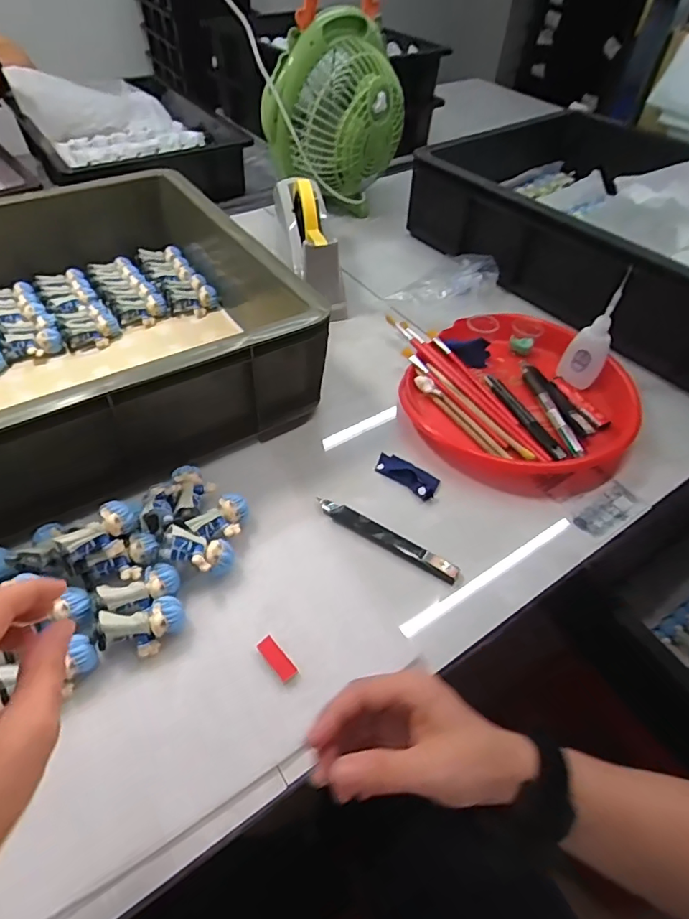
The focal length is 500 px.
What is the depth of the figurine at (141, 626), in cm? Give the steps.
Opposite edges: (99, 639), (185, 619)
Actual size parallel to the image plane ≈ 6.5 cm
Apparent size = √((185 − 99)² + (639 − 619)²) = 88 px
Distance = focal length × actual size ÷ apparent size = 500 × 6.5 ÷ 88 = 36.9 cm
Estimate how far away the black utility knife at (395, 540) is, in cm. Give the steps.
Opposite edges: (318, 502), (458, 578)
Actual size parallel to the image plane ≈ 14.1 cm
Apparent size = √((458 − 318)² + (578 − 502)²) = 159 px
Distance = focal length × actual size ÷ apparent size = 500 × 14.1 ÷ 159 = 44.3 cm
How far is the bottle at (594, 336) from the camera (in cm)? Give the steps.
Opposite edges: (632, 267), (560, 379)
Actual size parallel to the image plane ≈ 14.5 cm
Apparent size = √((632 − 560)² + (379 − 267)²) = 133 px
Distance = focal length × actual size ÷ apparent size = 500 × 14.5 ÷ 133 = 54.5 cm
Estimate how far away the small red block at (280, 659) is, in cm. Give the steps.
Opposite edges: (261, 640), (293, 680)
Actual size parallel to the image plane ≈ 3.7 cm
Apparent size = √((293 − 261)² + (680 − 640)²) = 51 px
Distance = focal length × actual size ÷ apparent size = 500 × 3.7 ÷ 51 = 36.3 cm
